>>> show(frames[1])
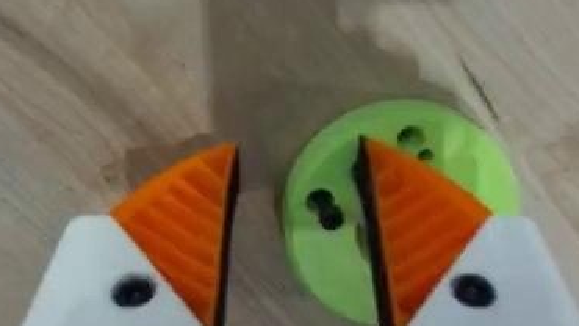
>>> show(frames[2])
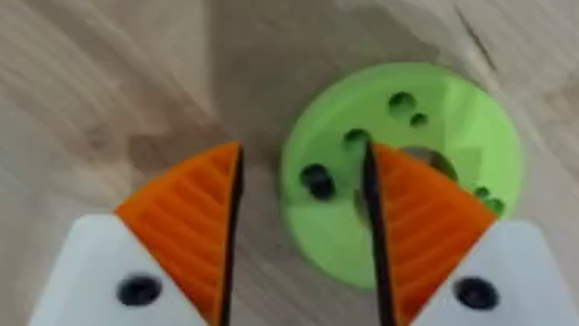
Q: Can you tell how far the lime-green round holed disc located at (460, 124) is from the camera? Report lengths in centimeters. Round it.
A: The camera is 19 cm from the lime-green round holed disc located at (460, 124).
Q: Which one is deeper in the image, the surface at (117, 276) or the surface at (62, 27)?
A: The surface at (62, 27).
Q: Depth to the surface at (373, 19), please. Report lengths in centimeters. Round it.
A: Looks like 19 cm.
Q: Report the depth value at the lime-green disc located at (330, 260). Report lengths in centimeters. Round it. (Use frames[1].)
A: Depth: 21 cm.
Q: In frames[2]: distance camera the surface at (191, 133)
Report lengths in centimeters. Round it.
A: About 20 cm.
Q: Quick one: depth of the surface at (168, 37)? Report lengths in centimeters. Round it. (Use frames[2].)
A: 19 cm or so.
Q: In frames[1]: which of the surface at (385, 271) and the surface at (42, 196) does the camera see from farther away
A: The surface at (42, 196) is further away.
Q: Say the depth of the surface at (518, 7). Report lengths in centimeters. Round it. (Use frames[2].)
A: It's roughly 20 cm from the lens.
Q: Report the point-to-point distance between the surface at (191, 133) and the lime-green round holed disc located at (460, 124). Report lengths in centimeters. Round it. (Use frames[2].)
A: Estimated: 9 cm.
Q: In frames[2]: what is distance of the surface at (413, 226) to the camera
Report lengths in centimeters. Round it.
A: Approximately 16 cm.
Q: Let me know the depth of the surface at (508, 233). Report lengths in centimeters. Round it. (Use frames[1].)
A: 16 cm, roughly.
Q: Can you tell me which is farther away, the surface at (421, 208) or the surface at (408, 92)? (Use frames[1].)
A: The surface at (408, 92) is the more distant one.
